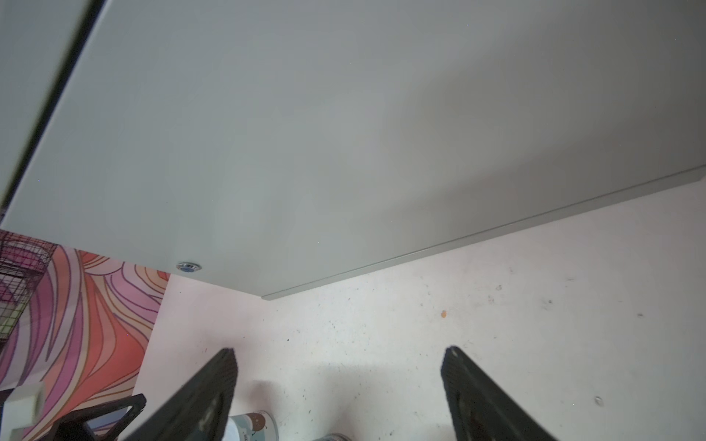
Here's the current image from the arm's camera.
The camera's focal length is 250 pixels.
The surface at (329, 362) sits 0.342 meters from the camera.
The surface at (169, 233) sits 0.248 meters from the camera.
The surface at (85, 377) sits 0.616 meters from the camera.
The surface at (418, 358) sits 0.281 meters from the camera.
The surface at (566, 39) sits 0.116 meters from the camera.
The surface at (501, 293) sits 0.259 meters from the camera.
